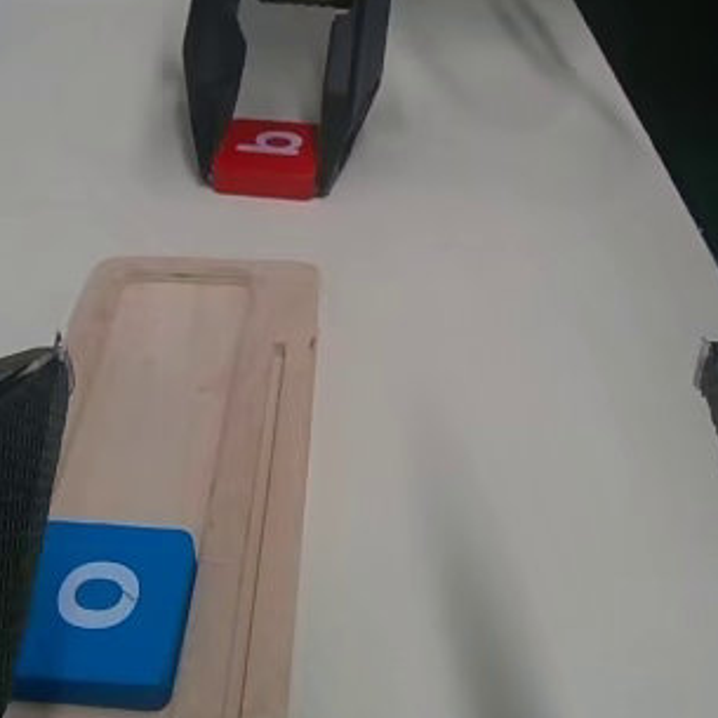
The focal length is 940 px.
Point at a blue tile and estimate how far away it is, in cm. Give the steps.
Position in the image: (111, 596)
Edge pixels: (90, 704), (124, 525)
Size in the image = √((124 - 90)² + (704 - 525)²) = 182 px
True size ≈ 3.1 cm
Depth = focal length × true size / size in the image = 940 × 3.1 / 182 = 16.0 cm
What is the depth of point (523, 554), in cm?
18.0
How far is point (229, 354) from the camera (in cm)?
21.7
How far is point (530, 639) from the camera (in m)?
0.166
